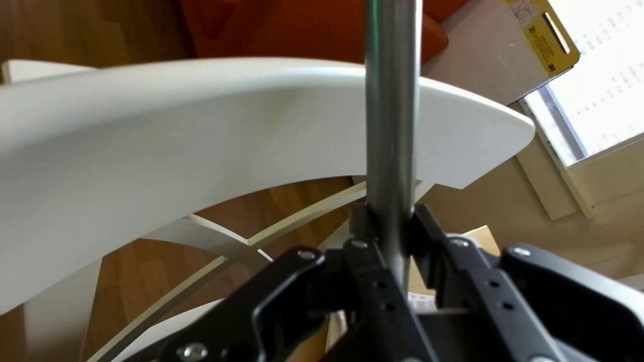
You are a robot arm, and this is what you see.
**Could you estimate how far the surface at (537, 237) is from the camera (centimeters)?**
It's 112.8 centimeters away.

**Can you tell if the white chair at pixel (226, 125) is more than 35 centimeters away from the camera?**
No

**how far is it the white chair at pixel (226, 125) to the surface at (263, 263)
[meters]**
About 0.293 meters apart.

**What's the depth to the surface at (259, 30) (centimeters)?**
Maybe 87.2 centimeters.

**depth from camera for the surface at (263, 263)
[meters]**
0.427 meters, roughly.

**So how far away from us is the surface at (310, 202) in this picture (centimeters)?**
Maybe 137.9 centimeters.

